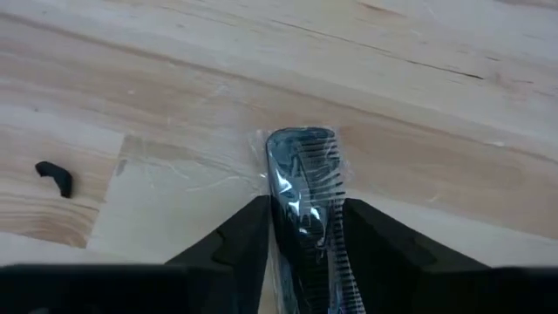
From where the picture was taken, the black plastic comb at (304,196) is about 0.097 meters away.
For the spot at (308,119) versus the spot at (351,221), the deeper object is the spot at (308,119).
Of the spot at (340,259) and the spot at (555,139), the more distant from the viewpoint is the spot at (555,139).
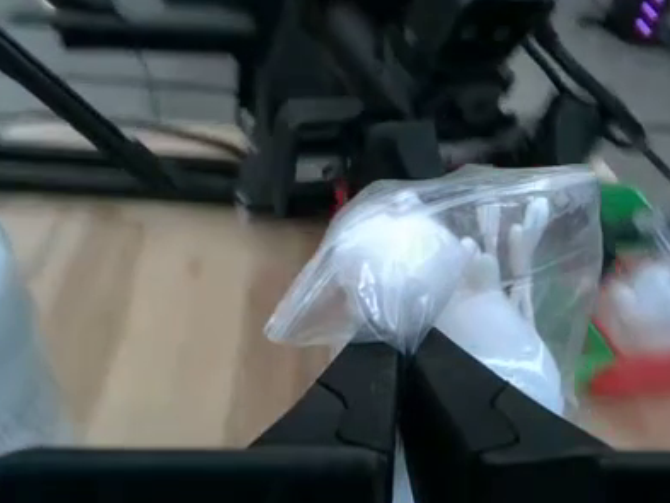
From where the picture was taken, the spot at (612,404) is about 0.416 meters away.
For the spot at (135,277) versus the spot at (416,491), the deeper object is the spot at (135,277).
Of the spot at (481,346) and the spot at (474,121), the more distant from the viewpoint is the spot at (474,121).
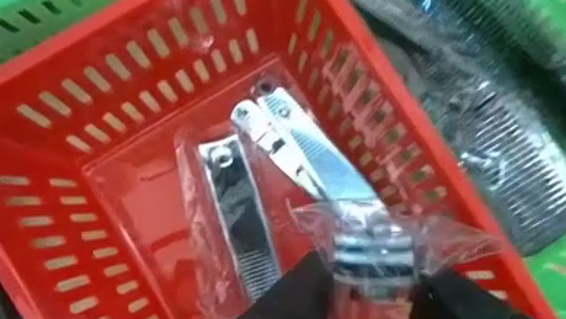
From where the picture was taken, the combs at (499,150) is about 0.166 meters away.
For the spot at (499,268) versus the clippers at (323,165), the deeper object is the clippers at (323,165).
